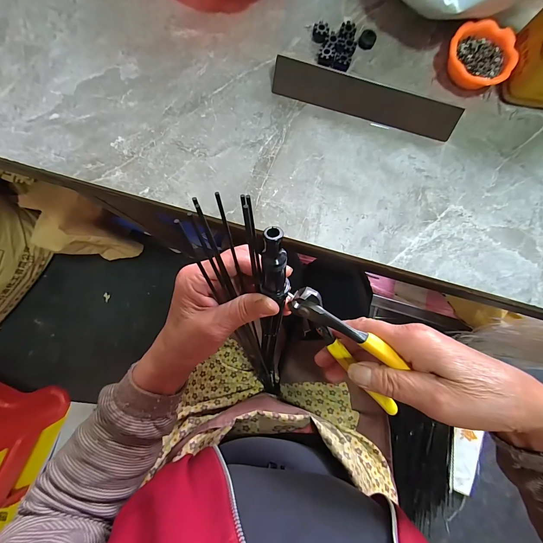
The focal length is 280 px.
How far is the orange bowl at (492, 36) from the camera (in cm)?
33.3
